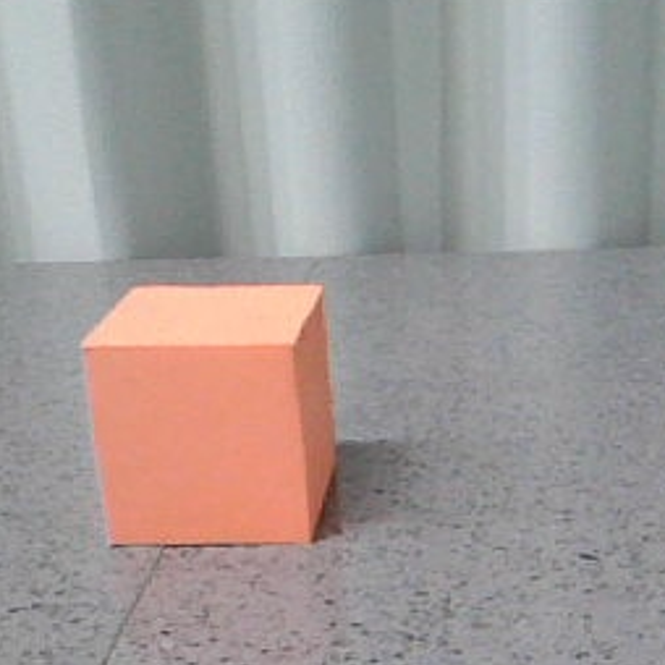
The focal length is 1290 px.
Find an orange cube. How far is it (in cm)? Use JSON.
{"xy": [210, 412], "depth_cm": 36.5}
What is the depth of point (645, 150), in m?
0.716
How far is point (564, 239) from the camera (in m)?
0.711
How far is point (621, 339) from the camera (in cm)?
54.9
